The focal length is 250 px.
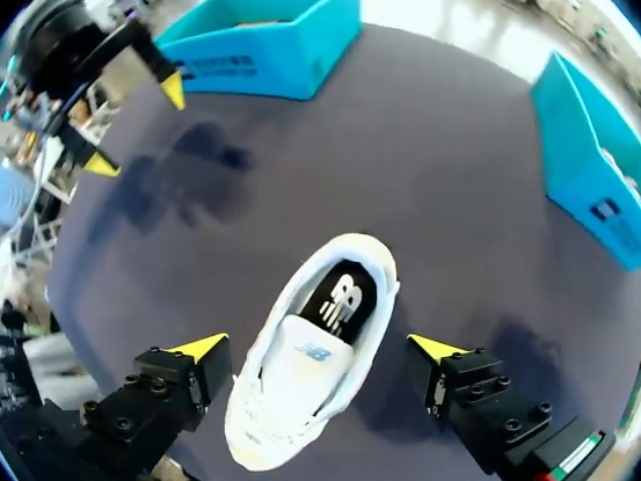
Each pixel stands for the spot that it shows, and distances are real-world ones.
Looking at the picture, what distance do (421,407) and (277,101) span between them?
48.1 centimetres

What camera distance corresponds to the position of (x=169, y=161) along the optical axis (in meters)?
0.351

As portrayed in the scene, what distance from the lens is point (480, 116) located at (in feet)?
0.997

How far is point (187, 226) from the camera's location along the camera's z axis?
12.30 inches

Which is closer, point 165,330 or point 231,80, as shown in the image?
point 165,330

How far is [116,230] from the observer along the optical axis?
337 millimetres

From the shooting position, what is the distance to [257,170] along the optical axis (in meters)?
0.318

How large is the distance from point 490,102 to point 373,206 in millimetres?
326

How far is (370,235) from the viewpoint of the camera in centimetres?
27.8

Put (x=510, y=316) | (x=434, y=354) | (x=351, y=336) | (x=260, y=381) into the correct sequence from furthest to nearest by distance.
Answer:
(x=510, y=316) > (x=351, y=336) > (x=260, y=381) > (x=434, y=354)

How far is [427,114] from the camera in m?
0.312

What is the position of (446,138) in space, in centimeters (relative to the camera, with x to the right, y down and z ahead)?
(18.3, -15.0, 29.9)

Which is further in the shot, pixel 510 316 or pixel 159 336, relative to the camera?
pixel 159 336

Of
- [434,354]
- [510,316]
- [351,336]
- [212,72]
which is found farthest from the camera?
[212,72]

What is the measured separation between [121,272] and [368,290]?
398 millimetres

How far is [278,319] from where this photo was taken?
0.602ft

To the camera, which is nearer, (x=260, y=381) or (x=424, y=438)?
(x=260, y=381)

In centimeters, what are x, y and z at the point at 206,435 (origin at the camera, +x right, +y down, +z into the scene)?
(-16.1, 27.4, 23.5)

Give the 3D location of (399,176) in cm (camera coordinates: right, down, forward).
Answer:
(10.0, -8.1, 29.2)

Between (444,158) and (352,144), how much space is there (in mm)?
128

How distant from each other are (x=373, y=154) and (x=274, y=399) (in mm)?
299

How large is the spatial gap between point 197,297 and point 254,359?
0.156 meters

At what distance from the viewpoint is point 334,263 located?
214mm
